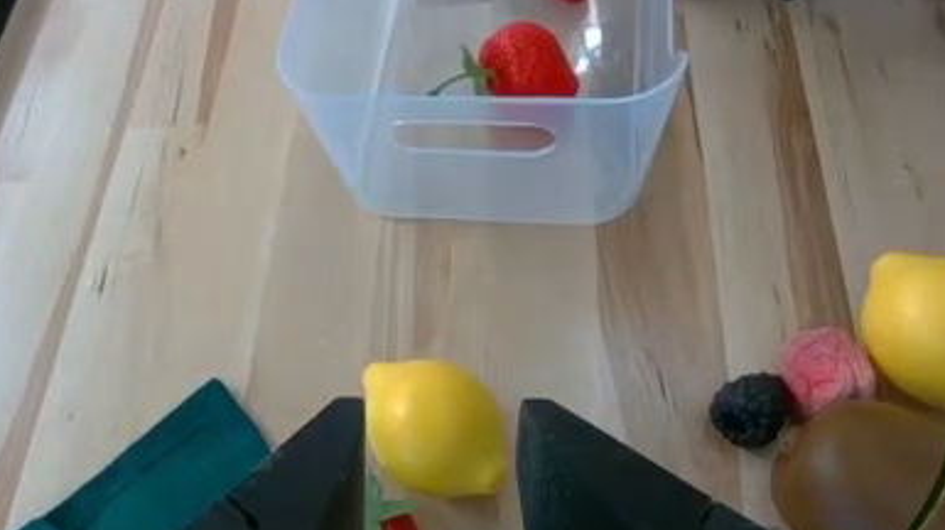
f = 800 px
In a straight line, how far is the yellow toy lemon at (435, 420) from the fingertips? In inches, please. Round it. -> 6 inches
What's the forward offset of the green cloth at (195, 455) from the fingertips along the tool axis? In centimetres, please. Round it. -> 17 centimetres
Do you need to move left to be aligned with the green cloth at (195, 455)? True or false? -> true
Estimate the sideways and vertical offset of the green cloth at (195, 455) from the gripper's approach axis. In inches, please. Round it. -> left 3 inches and down 4 inches
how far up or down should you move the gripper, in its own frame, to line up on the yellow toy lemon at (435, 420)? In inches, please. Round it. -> down 3 inches
